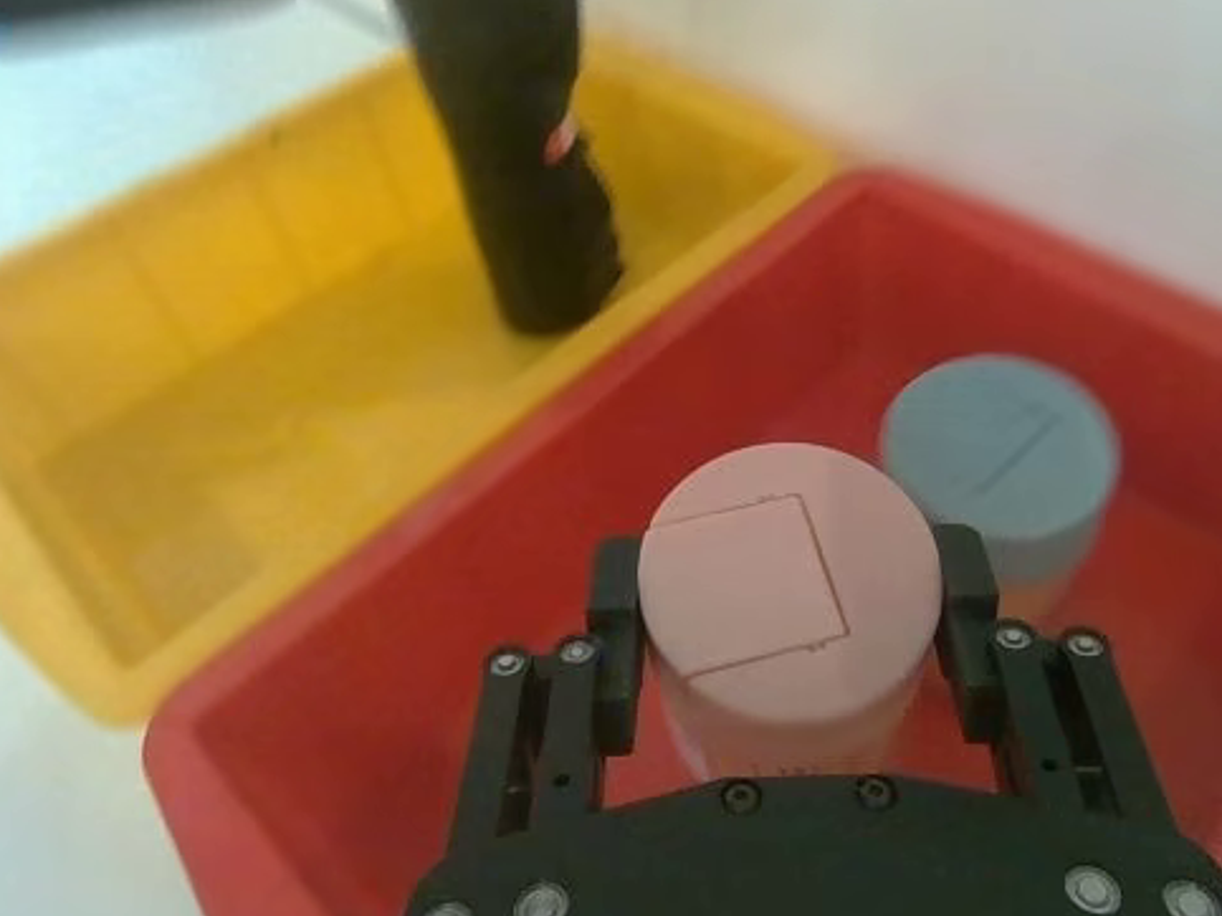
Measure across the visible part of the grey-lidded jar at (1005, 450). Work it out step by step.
True size ≈ 5.1 cm
Opposite edges: (925, 373), (1095, 536)
Size in the image = √((1095 − 925)² + (536 − 373)²) = 236 px
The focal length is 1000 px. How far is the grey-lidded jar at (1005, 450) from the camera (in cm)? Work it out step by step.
Depth = focal length × true size ÷ size in the image = 1000 × 5.1 ÷ 236 = 21.6 cm
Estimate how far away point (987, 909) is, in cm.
9.8
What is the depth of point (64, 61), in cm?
52.9
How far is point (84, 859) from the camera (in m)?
0.251
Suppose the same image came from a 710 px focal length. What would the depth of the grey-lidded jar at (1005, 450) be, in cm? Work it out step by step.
Depth = focal length × true size ÷ size in the image = 710 × 5.1 ÷ 236 = 15.3 cm
